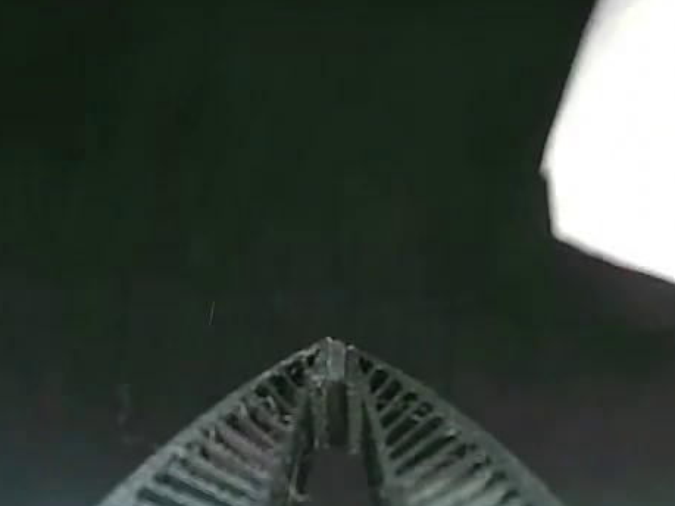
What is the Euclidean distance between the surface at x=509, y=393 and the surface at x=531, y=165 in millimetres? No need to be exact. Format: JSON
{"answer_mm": 103}
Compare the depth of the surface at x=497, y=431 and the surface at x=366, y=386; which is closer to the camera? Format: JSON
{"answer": "surface at x=366, y=386"}
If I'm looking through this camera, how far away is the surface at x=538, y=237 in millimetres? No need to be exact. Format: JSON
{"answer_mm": 298}
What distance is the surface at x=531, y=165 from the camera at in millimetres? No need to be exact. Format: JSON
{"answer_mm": 298}
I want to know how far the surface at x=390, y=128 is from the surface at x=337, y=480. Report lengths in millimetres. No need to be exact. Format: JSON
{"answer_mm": 164}
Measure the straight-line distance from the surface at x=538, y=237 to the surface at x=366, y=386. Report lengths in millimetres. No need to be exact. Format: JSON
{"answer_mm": 198}
